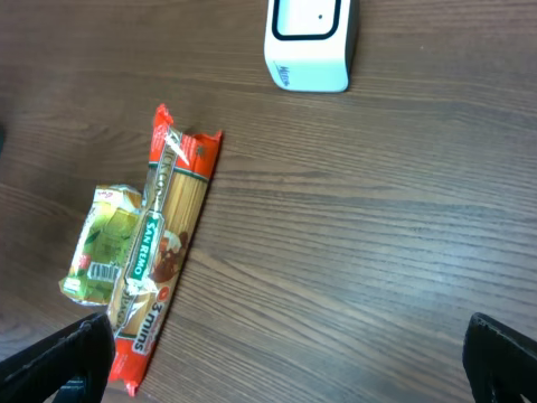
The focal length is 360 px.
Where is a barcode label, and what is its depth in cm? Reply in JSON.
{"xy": [102, 272], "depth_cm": 39.9}
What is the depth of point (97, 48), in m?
0.579
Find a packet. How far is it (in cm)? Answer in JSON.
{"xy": [112, 218], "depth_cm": 41.1}
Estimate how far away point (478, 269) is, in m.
0.318
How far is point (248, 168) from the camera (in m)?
0.424
